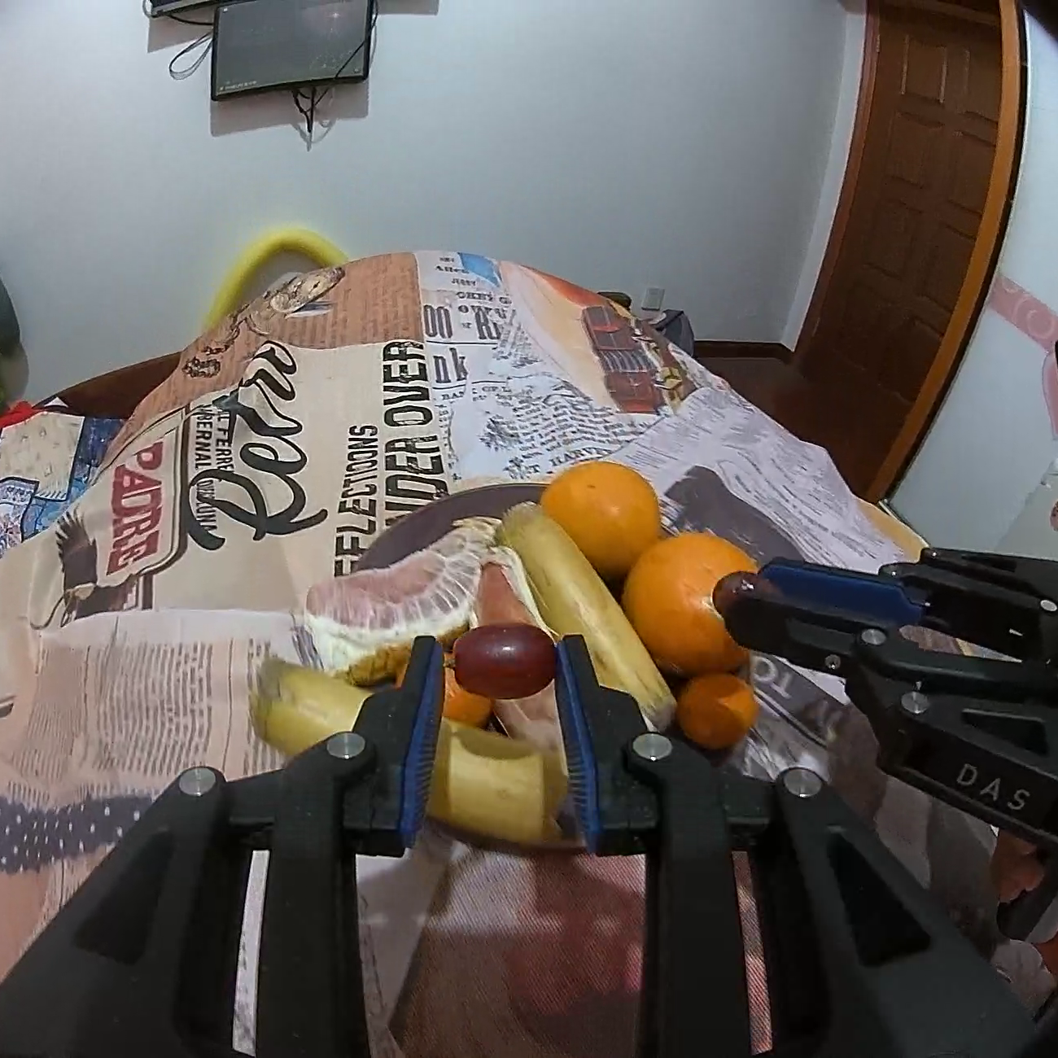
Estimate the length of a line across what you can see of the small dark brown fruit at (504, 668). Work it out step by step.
True span ≈ 1.8 cm
Edge pixels: (503, 624), (506, 698)
Apparent span = √((506 − 503)² + (698 − 624)²) = 74 px
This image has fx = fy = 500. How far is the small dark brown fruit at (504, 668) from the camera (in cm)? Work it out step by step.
Distance from the camera = focal length × true span / apparent span = 500 × 1.8 / 74 = 12.2 cm
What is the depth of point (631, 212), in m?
1.39
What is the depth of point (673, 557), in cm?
20.3
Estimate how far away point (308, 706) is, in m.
0.14
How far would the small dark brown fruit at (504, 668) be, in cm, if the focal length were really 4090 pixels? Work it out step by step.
Distance from the camera = focal length × true span / apparent span = 4090 × 1.8 / 74 = 99.5 cm
